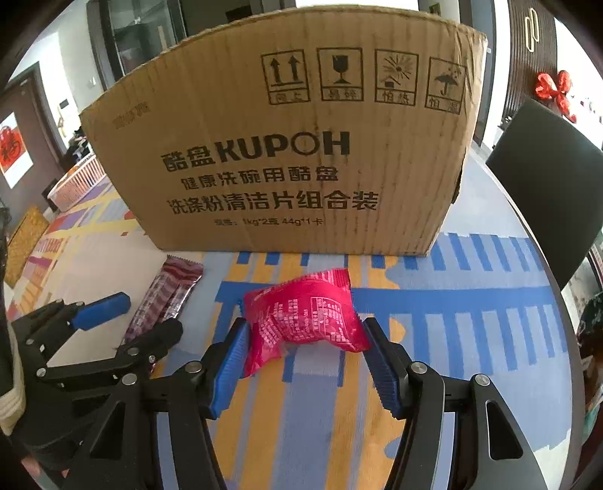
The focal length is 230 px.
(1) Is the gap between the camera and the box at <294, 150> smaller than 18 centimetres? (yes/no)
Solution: yes
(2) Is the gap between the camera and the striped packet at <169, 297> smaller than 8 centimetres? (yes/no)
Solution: no
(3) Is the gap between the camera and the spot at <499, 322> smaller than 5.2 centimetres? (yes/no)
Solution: no
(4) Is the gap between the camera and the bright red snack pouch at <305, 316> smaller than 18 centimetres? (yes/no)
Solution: yes
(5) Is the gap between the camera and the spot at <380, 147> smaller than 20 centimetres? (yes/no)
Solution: yes
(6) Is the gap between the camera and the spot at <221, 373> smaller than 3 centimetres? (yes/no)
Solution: no
